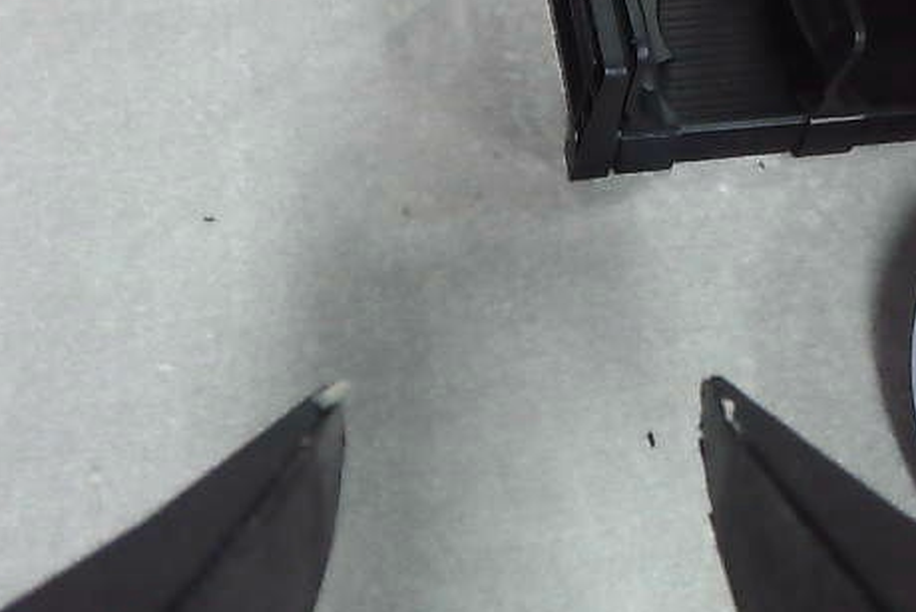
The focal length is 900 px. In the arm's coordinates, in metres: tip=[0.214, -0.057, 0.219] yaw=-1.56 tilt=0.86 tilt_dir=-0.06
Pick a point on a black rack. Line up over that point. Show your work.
Black rack: pixel (795, 22)
Spot straight below the gripper: (480, 574)
Offset right in the image ≈ 0.122 m
Offset up in the image ≈ 0.203 m
Image right, in the arm's axes = (cos(yaw), sin(yaw)) = (cos(-1.56), sin(-1.56)) = (0.011, -1.000)
Image up, in the arm's axes = (-sin(yaw), cos(yaw)) = (1.000, 0.011)
Move = offset right × image right + offset up × image up = 0.122 × (0.011, -1.000) + 0.203 × (1.000, 0.011) = (0.204, -0.120) m
New position = tip + move = (0.214, -0.057) + (0.204, -0.120) = (0.418, -0.177) m
Length of the move = √(0.204² + (-0.120)²) = 0.237 m
Lined up before the move (within 0.02 m)? 0.237 ≥ 0.02, so no
